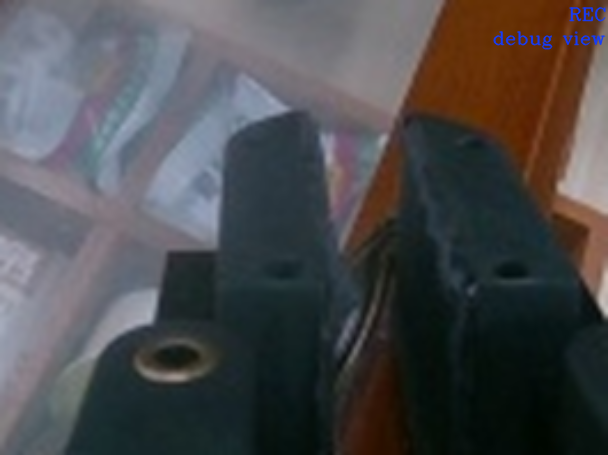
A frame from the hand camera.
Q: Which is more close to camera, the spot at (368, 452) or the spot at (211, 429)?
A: spot at (211, 429)
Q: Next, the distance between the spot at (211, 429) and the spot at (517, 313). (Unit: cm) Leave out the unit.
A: 2.6
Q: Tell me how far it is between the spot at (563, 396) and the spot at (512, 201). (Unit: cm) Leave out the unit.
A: 2.0
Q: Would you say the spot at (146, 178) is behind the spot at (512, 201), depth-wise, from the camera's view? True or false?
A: true
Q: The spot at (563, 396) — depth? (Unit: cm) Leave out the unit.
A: 7.7
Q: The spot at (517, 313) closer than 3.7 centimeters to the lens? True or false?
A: false
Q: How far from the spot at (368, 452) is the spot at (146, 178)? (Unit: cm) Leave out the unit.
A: 11.9
